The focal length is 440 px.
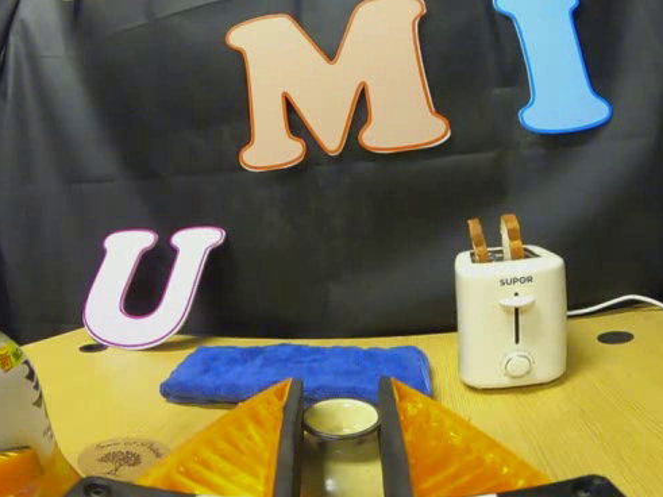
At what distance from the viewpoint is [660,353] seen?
0.431 m

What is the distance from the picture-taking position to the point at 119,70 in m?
0.791

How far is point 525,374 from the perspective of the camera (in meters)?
0.424

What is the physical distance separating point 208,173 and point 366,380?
1.691 ft

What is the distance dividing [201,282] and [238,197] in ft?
0.664

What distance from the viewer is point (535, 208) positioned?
641 mm

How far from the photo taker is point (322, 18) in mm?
701

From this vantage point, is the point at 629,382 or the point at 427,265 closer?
the point at 629,382

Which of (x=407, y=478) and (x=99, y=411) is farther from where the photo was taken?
(x=99, y=411)

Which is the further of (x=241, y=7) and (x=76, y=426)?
(x=241, y=7)

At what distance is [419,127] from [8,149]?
3.090ft

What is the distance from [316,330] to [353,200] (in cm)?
27.2

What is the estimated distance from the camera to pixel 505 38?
63.1 cm

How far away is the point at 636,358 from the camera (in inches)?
17.31

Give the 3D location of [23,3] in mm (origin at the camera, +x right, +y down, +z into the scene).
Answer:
(-936, -773, 845)

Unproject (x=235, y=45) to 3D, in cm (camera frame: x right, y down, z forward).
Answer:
(-18.9, -43.6, 73.4)

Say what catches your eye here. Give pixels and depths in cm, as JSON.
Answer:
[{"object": "cream cup", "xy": [340, 422], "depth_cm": 13.5}, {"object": "coaster", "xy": [123, 458], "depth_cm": 35.5}, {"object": "blue cloth", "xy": [296, 369], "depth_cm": 51.9}, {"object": "toaster", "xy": [513, 316], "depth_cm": 42.3}]

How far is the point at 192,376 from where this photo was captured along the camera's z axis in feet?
1.712
